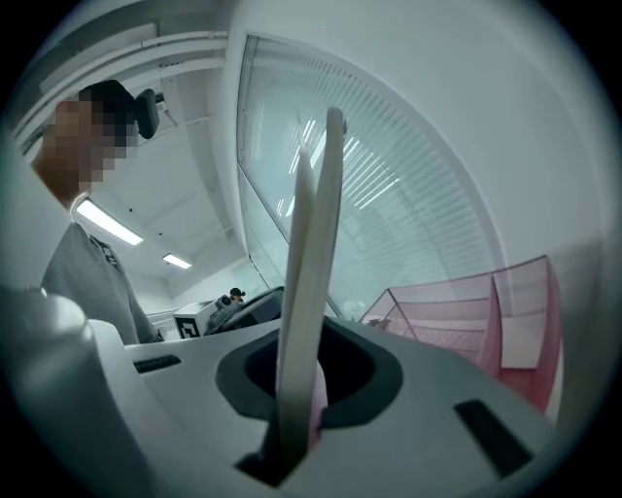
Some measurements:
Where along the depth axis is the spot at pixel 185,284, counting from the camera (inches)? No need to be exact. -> 175 in
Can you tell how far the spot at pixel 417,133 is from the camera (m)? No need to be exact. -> 0.25 m
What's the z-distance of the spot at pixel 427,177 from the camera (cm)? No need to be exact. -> 29 cm
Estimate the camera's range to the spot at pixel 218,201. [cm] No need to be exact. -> 321 cm
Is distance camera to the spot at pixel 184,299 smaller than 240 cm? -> nope
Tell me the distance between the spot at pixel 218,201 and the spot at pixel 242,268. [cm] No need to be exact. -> 275 cm
